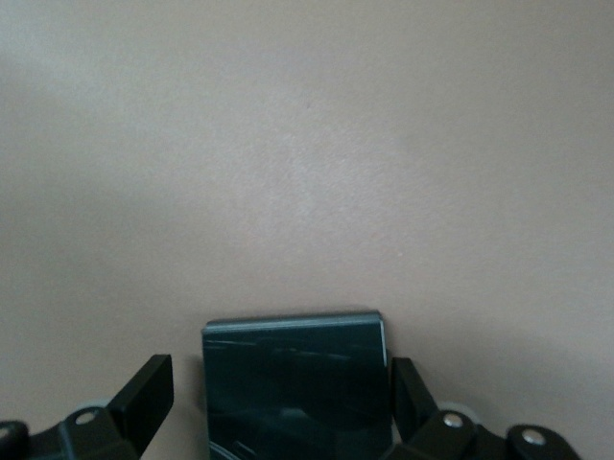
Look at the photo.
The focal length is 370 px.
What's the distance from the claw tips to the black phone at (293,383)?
About 2 cm
